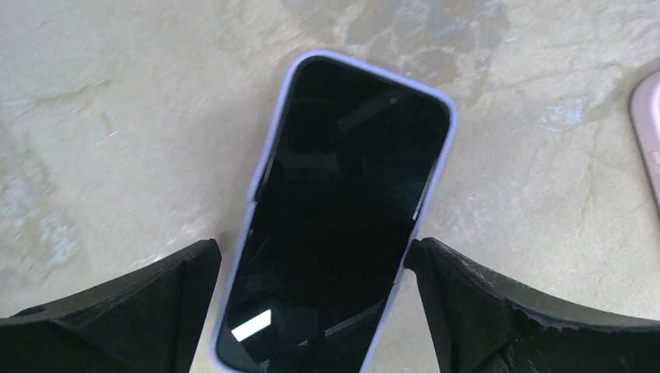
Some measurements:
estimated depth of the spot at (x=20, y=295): 152 millimetres.
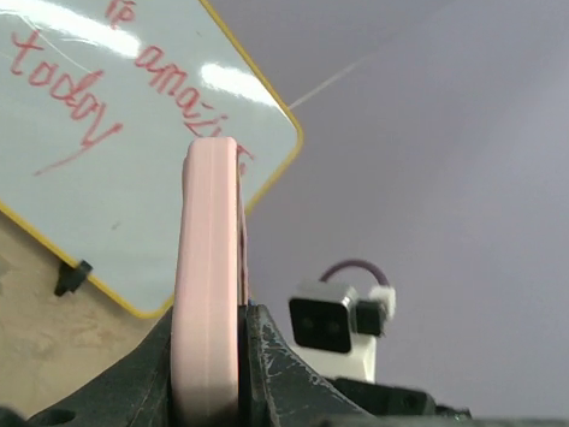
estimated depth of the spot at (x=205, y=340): 91 millimetres.
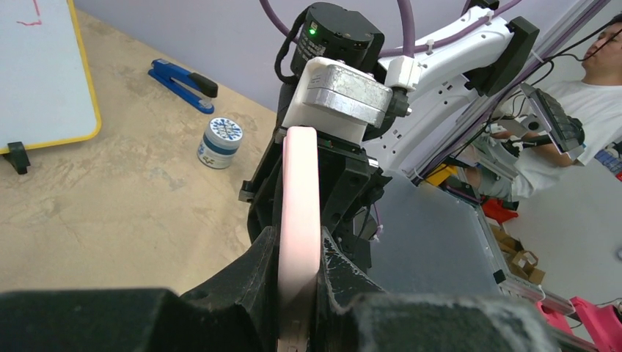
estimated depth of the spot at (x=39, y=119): 397 millimetres.
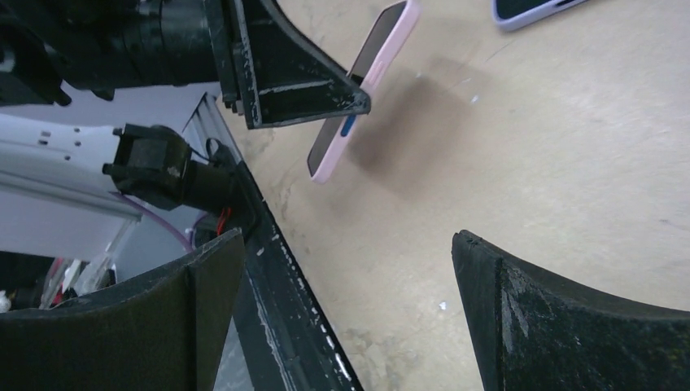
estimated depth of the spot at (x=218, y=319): 121 millimetres.
